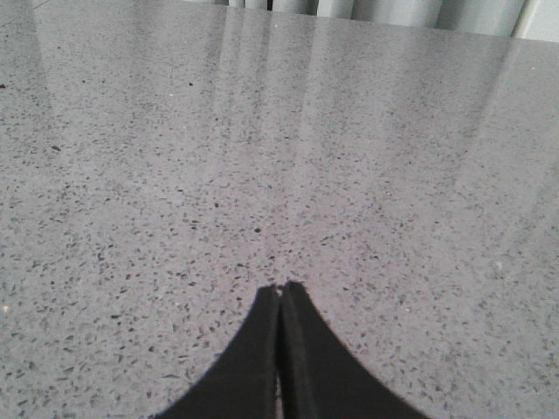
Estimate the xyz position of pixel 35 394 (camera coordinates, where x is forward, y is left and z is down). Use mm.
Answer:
(133, 76, 60)

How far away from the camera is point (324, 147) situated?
27.7cm

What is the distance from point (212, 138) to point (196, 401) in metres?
0.22

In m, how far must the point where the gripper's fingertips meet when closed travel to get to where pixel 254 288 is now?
0.06

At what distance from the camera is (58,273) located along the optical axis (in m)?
0.17

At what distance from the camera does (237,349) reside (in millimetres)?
81

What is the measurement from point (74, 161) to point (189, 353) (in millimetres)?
137

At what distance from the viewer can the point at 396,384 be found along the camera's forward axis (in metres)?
0.15

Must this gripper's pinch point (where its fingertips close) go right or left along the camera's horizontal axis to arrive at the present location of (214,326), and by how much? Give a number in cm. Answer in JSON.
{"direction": "left", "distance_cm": 2.6}

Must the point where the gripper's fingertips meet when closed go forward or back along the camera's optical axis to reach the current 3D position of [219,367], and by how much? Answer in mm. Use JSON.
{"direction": "back", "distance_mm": 41}

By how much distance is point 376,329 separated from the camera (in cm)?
16.7

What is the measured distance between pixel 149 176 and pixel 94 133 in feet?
0.19

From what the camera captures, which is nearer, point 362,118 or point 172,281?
point 172,281

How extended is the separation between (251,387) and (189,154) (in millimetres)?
200

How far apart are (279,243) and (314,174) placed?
6.6cm

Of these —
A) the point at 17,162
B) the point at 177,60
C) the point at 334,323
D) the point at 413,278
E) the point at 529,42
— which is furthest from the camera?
the point at 529,42

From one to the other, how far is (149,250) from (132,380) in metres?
0.06

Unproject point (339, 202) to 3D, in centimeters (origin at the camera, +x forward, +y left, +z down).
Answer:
(23.1, -3.1, 0.1)

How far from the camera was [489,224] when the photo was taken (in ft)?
0.75

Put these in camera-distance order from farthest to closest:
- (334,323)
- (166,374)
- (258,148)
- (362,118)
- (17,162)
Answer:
(362,118), (258,148), (17,162), (334,323), (166,374)

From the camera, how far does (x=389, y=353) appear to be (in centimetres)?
15.9

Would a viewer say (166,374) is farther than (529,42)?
No

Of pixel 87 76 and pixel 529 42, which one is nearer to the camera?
pixel 87 76

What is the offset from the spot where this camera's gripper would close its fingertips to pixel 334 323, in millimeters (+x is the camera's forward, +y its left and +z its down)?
(50, -20, 16)

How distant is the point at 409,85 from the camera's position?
1.266 feet

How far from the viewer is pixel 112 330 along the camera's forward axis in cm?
15.3

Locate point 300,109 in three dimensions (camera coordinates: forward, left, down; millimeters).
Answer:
(320, -13, -68)
